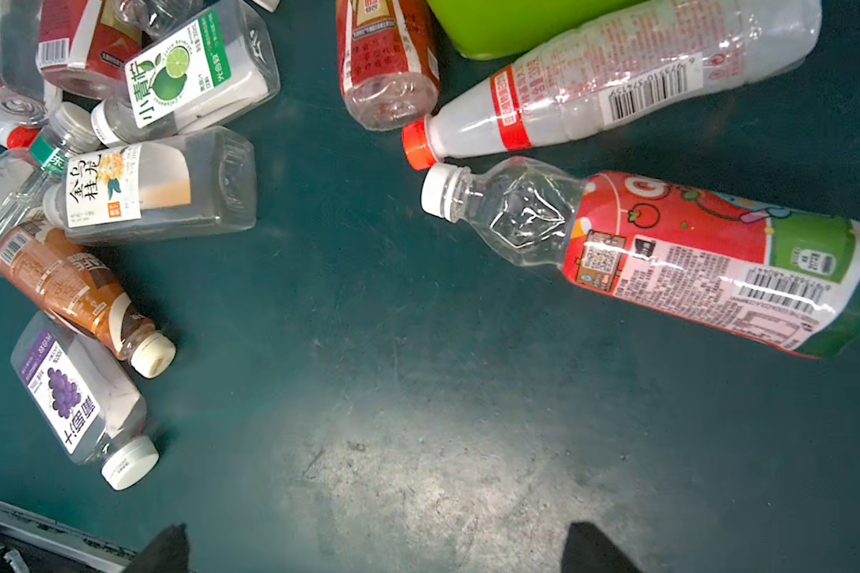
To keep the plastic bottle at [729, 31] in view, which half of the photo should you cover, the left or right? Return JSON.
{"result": "left"}
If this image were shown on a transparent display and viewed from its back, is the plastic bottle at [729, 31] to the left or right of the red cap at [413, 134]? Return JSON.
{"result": "left"}
